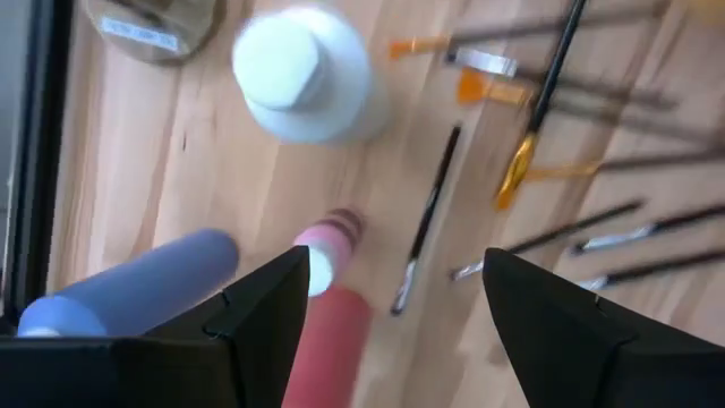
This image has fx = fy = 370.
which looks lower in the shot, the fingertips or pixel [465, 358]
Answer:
In the shot, pixel [465, 358] appears lower than the fingertips.
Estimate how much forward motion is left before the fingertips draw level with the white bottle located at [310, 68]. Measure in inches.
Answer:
Around 0.7 inches forward.
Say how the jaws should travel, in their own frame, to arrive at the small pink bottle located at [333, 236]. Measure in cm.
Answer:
Shift 2.8 centimeters to the left, 3.1 centimeters down and 9.4 centimeters forward.
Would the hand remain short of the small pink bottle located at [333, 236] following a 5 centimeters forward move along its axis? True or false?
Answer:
true
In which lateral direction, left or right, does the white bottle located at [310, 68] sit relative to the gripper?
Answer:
I'm going with left.
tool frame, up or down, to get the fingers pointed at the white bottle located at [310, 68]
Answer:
In the tool frame, pointing straight at the white bottle located at [310, 68] requires the gripper to move up.
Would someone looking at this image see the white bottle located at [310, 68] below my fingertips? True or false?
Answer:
False.
